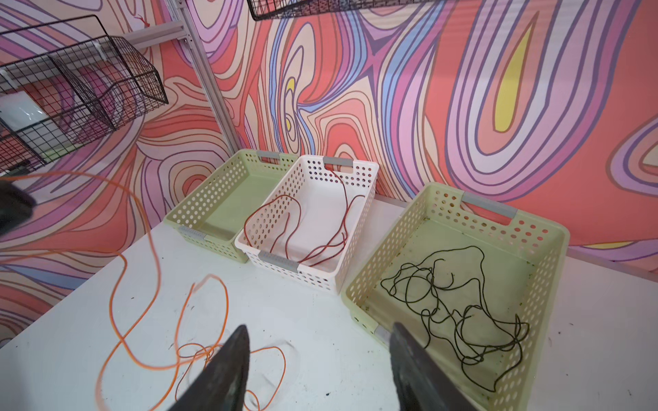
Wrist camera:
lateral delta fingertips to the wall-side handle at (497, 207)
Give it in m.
right: 0.312 m

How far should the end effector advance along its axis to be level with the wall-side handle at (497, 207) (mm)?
282 mm

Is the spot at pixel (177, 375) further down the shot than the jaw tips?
yes

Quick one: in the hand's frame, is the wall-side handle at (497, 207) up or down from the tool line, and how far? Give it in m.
down: 0.093 m

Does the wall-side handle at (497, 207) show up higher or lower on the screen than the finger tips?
higher

